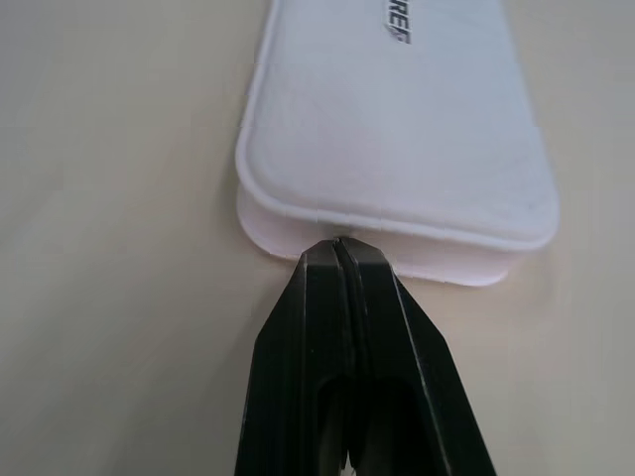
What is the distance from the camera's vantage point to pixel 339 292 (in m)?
0.07

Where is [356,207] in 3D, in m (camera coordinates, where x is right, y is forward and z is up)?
(0.010, 0.091, 0.007)

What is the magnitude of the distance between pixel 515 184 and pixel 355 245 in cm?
5.4

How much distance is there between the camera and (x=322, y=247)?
7.9 centimetres

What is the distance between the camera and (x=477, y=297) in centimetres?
11.5

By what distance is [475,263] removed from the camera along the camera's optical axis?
103 millimetres

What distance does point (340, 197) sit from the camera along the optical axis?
0.298ft

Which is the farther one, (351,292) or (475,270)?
(475,270)

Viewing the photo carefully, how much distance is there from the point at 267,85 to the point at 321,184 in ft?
0.11

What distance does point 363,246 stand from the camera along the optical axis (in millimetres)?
79

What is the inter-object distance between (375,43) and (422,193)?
5.3 cm

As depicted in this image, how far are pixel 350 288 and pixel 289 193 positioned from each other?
0.03m

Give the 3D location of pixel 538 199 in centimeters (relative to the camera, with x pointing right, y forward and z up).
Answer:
(6.1, 10.4, 1.0)

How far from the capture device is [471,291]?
11.6 cm

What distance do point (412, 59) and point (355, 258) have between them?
76 millimetres

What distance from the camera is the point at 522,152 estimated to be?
112mm

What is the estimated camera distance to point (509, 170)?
0.11m

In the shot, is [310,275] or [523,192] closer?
[310,275]

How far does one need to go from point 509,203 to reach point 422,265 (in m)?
0.03

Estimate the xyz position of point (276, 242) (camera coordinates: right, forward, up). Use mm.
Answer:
(-9, 99, -1)

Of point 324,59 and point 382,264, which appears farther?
point 324,59
